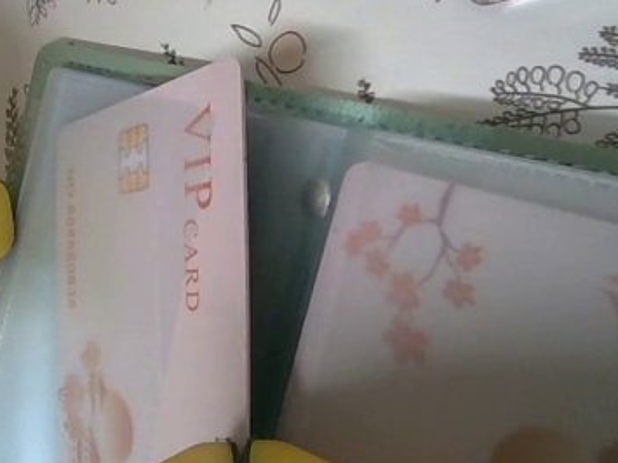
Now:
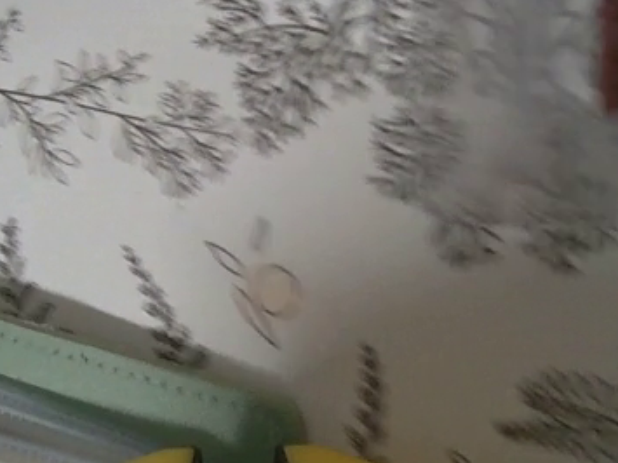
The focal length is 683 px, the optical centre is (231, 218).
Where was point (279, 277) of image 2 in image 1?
[290, 40]
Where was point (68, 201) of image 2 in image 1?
[117, 17]
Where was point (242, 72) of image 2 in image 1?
out of view
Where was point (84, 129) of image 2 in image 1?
out of view
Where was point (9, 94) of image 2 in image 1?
out of view
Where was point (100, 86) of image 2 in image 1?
out of view
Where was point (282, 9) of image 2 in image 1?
out of view
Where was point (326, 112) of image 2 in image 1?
out of view
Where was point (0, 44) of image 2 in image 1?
out of view
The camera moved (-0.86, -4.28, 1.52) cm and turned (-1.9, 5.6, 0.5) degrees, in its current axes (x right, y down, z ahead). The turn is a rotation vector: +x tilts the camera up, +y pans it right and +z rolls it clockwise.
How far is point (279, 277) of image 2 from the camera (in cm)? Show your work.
Match in image 1: (290, 40)
Lens distortion: small
Without the rotation = (290, 40) rotated by (1.9, -5.6, -0.5) degrees = (222, 16)
Parallax in y = 16 - 277 = -261 px
Pixels from centre = 16 - 218 = -202 px
Depth = (focal length · move down - pixels from centre · move ahead) / parallax = (683 · (-4.28) - (-202) · 1.52) / (-261) = (-2923.24 - (-307.04)) / (-261) = -2616.2 / (-261) = 10.0 cm
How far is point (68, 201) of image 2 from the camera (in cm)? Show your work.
Match in image 1: (117, 17)
Lens distortion: small
Without the rotation = (117, 17) rotated by (1.9, -5.6, -0.5) degrees = (43, -11)
Parallax in y = -11 - 201 = -212 px
Pixels from centre = -11 - 218 = -229 px
Depth = (focal length · move down - pixels from centre · move ahead) / parallax = (683 · (-4.28) - (-229) · 1.52) / (-212) = (-2923.24 - (-348.08)) / (-212) = -2575.16 / (-212) = 12.1 cm
